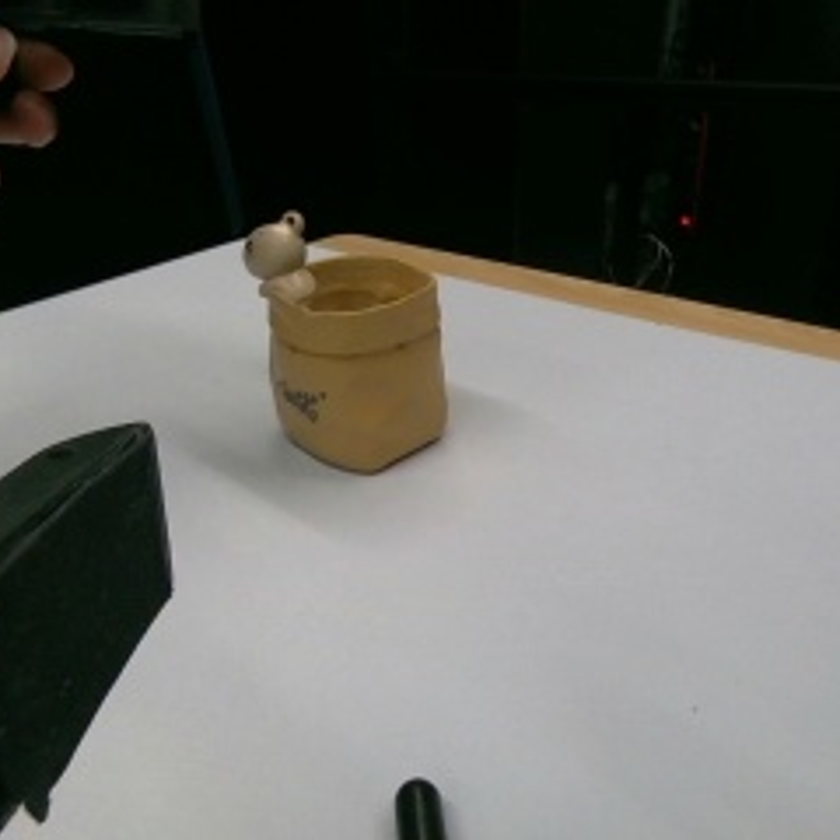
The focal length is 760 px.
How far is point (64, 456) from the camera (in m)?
0.079
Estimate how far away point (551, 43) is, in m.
1.417
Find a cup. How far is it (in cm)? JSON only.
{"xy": [362, 369], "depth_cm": 31.3}
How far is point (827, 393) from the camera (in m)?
0.383
